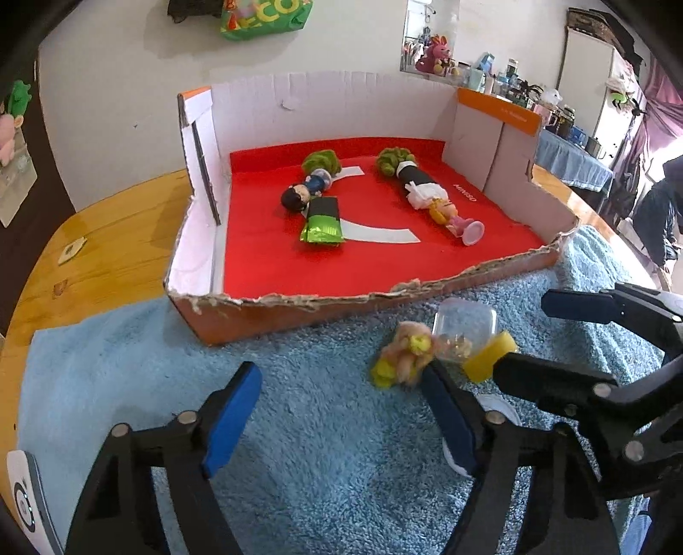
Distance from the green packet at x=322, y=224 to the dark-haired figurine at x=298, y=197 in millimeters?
36
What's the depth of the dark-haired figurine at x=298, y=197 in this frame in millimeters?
181
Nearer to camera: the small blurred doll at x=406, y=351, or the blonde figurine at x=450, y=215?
small blurred doll
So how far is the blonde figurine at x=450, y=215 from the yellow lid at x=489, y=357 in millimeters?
123
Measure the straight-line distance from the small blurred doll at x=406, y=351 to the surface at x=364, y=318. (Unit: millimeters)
33
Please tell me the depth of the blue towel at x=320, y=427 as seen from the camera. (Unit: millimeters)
104
